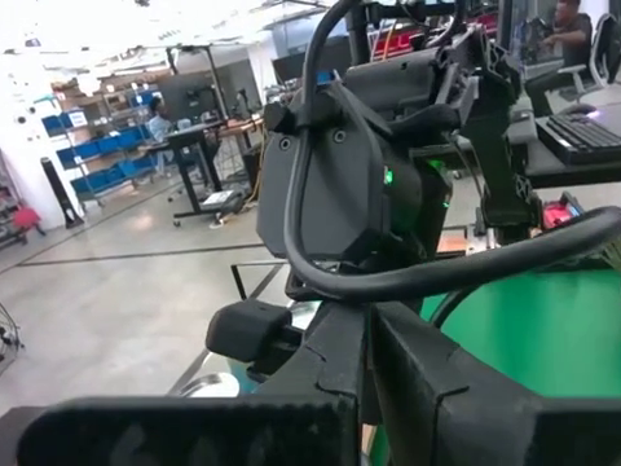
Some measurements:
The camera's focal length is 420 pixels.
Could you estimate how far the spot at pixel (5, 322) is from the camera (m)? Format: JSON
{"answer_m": 3.14}
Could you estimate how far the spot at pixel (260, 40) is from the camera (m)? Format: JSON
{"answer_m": 5.55}
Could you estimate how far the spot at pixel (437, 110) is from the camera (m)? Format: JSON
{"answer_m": 0.22}
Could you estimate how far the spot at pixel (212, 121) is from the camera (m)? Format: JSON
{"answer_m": 4.36}
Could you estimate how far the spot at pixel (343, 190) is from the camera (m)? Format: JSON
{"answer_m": 0.17}
